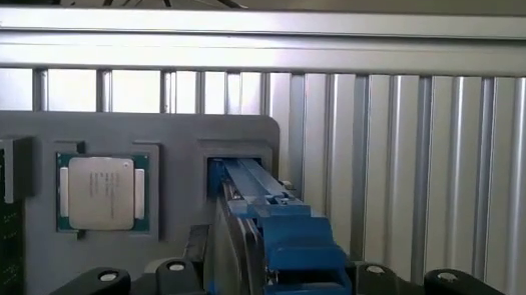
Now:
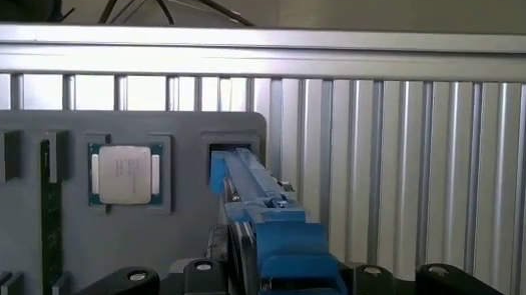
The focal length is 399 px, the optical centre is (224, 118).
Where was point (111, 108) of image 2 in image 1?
[93, 109]
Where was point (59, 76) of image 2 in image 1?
[29, 70]
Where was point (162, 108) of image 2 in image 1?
[156, 110]
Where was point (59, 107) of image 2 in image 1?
[29, 108]
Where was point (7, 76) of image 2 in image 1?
out of view
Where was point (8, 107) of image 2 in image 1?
out of view
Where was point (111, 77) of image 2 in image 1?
[93, 72]
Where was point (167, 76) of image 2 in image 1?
[162, 70]
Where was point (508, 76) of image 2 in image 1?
out of view
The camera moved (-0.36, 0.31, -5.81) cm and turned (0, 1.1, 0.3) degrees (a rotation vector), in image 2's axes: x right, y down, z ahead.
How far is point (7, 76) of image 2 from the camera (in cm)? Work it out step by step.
Match in image 1: out of view, so can't triangulate
Depth: about 30.4 cm
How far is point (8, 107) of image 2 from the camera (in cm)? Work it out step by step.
Match in image 1: out of view, so can't triangulate
Depth: about 30.0 cm
